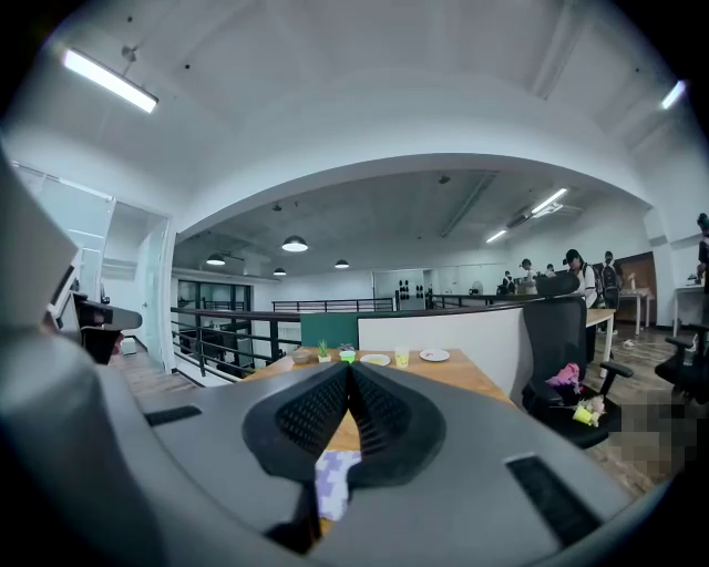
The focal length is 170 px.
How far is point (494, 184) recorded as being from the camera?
2527mm

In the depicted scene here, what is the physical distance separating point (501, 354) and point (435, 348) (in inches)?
16.09

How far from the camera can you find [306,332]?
3.640 feet

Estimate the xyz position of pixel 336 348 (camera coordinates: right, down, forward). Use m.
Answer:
(-0.104, 0.429, 1.023)

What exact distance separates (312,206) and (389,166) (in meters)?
2.86

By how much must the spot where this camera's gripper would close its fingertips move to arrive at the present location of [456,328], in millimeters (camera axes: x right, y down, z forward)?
(592, 210, 722)

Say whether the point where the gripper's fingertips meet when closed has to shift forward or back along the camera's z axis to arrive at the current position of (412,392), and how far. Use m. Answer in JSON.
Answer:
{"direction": "back", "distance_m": 0.039}

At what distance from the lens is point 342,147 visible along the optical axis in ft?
3.60

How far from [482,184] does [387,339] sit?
12.422ft

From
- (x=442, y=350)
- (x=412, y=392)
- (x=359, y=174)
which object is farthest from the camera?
(x=359, y=174)

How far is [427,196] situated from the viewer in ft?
10.72

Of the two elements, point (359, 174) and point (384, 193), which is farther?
point (384, 193)

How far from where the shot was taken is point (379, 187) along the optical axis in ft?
10.08

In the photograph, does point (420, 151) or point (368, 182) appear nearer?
point (420, 151)

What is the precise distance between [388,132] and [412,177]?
83.68 inches

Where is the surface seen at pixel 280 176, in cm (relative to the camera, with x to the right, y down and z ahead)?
(-61.9, -90.7, 124.2)

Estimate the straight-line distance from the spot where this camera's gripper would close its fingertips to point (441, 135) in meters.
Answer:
1.55

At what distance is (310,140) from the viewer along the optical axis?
3.834 ft

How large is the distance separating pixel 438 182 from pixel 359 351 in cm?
344.7

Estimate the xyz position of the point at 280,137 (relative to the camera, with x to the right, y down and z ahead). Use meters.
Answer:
(-0.697, -1.399, 1.253)

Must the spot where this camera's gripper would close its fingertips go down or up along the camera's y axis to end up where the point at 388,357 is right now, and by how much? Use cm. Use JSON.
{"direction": "down", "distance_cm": 37.7}

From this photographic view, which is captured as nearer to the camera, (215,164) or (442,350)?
(442,350)

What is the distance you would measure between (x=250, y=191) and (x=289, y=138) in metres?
0.62

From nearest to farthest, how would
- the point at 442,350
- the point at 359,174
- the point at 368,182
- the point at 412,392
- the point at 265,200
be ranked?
the point at 412,392 < the point at 442,350 < the point at 359,174 < the point at 265,200 < the point at 368,182

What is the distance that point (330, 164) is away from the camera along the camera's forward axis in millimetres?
1121

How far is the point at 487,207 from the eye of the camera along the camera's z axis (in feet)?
10.84

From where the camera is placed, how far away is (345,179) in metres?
1.24
